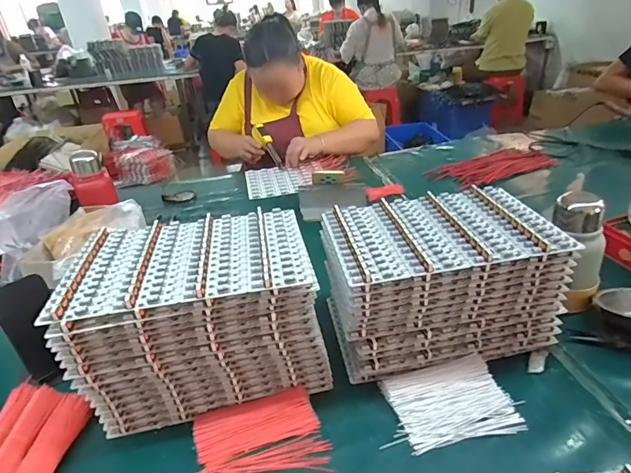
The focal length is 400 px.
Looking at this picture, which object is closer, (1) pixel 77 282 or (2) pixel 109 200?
(1) pixel 77 282

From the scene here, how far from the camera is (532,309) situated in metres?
0.557

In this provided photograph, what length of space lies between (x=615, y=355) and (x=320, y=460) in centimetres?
44.4

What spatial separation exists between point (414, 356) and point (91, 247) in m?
0.468

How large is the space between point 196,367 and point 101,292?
14.2cm

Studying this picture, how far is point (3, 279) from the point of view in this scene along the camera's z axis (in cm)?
79.8

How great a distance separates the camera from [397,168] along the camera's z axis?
1.194 m

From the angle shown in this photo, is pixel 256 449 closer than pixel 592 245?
Yes

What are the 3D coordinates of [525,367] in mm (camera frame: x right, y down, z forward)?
(298, 185, 574)

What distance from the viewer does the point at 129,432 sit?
1.723ft

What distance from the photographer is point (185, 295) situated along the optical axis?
454 millimetres

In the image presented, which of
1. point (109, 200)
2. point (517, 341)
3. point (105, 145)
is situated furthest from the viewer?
point (105, 145)

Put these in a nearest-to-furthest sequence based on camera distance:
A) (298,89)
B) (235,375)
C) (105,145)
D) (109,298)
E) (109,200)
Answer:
(109,298), (235,375), (109,200), (298,89), (105,145)

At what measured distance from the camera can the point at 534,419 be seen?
50.5 cm

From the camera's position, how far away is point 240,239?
0.551 meters

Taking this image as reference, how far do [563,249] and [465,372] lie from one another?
0.208m

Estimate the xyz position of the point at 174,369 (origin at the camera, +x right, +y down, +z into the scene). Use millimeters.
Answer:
(-173, 162, 495)

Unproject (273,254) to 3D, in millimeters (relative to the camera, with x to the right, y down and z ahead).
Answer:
(-54, 23, 517)

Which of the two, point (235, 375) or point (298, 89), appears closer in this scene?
point (235, 375)

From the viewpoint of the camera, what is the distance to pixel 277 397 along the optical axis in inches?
21.45

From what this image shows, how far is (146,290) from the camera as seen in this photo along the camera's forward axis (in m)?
0.461

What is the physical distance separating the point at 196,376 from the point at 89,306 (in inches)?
6.09

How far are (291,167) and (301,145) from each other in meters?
0.080
